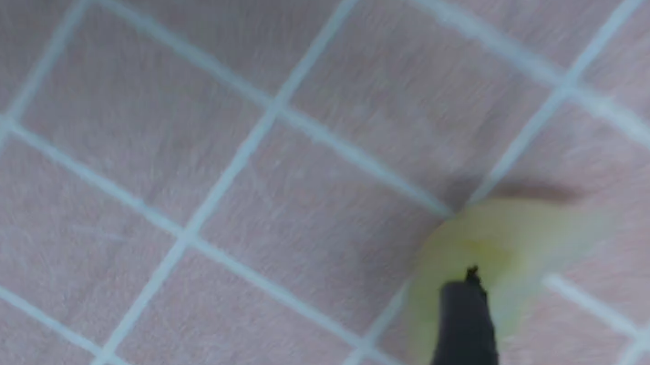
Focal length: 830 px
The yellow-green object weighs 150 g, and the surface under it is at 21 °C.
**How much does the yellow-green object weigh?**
The yellow-green object weighs 150 g.

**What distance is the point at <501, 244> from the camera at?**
18.6 cm

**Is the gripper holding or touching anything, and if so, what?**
Possibly the yellow-green object; contact is unclear.

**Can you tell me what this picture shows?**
A blurry, pale yellow-green object with a curved outline is on a pinkish-brown surface crossed by a grid of light lines, with a dark gripper tip in front of it.

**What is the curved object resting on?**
A surface with a light grid pattern.

